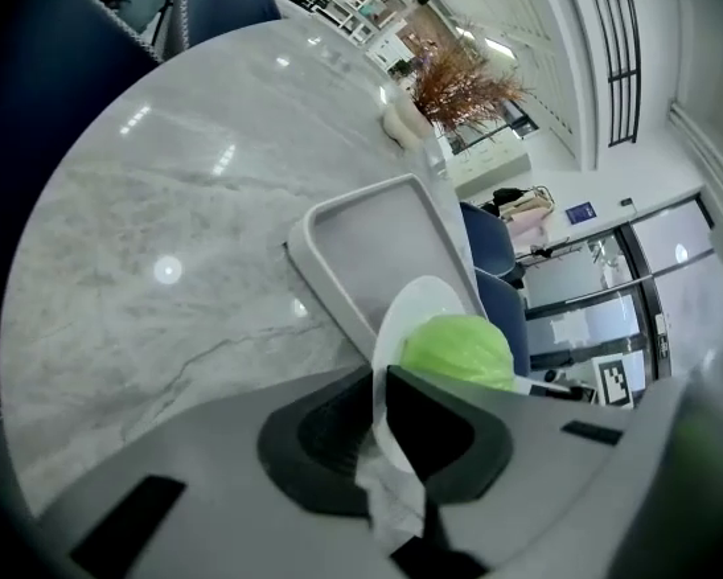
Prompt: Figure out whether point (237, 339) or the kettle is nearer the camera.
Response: The camera can't see the kettle from here.

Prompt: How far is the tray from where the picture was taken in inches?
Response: 8.3in.

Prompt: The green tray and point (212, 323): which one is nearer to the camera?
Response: I can't answer that: there isn't a green tray in the photo.

